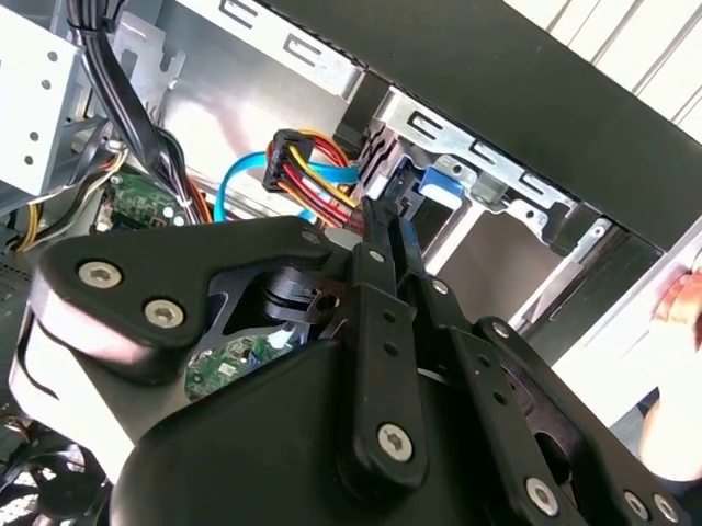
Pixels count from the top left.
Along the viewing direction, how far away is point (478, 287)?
265 mm

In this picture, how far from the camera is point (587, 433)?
90 mm

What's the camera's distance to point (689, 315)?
345 mm

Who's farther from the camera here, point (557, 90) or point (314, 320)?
point (557, 90)

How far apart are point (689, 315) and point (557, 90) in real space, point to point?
308 mm

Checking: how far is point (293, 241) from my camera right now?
108 mm

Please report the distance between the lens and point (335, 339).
94 mm

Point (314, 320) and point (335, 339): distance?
20 mm

